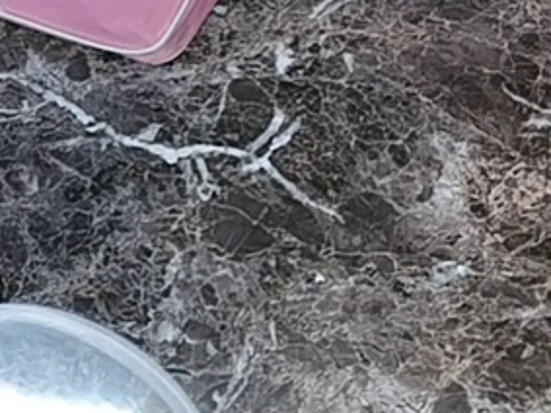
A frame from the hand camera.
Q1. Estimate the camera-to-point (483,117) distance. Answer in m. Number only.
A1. 0.270

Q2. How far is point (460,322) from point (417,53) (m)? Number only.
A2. 0.116

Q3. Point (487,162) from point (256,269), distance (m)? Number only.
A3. 0.111

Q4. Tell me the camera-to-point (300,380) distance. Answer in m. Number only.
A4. 0.285

